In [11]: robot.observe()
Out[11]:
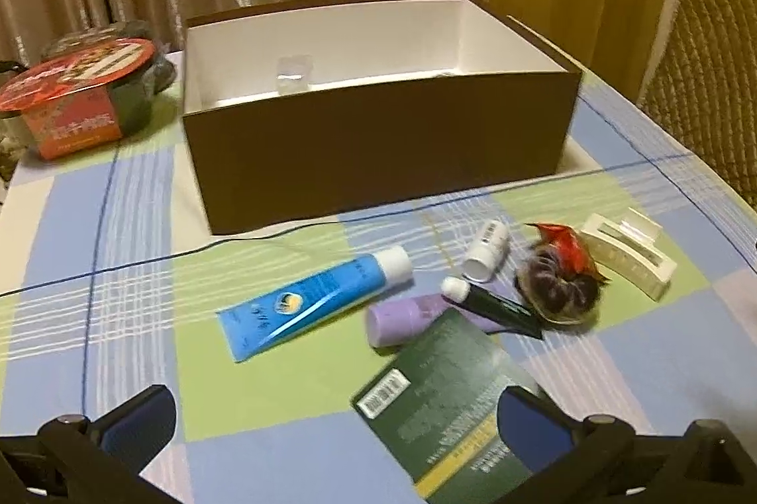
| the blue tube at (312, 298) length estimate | 13.9 cm |
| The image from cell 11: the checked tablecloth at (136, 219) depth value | 42.5 cm |
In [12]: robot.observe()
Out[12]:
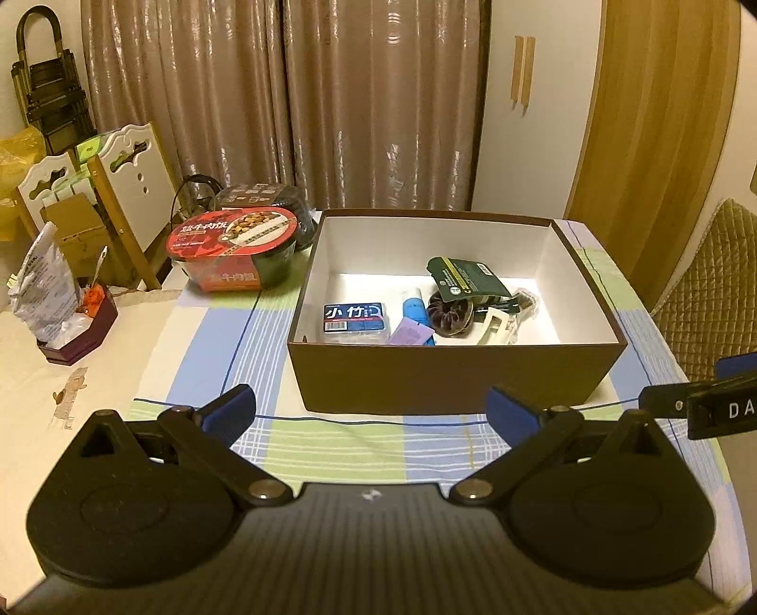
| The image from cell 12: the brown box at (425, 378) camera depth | 32.1 cm |
